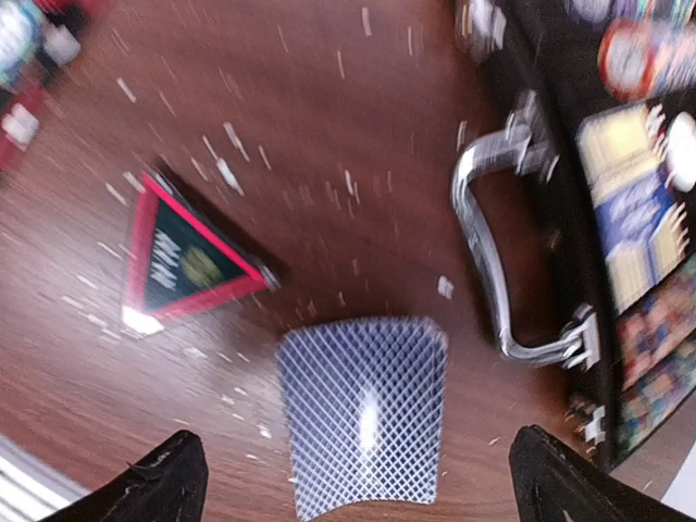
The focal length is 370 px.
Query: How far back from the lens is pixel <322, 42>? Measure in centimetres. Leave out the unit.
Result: 13.8
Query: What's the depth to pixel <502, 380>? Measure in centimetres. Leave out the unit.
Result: 16.9
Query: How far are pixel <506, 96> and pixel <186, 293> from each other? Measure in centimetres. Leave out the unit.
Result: 15.3
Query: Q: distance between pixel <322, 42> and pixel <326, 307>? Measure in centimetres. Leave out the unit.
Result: 11.2
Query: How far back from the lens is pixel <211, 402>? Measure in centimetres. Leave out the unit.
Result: 14.5
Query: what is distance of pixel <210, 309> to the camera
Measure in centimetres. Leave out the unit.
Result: 14.1
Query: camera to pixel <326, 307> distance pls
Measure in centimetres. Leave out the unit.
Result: 15.0
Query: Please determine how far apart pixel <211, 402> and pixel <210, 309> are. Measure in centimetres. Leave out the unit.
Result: 4.3
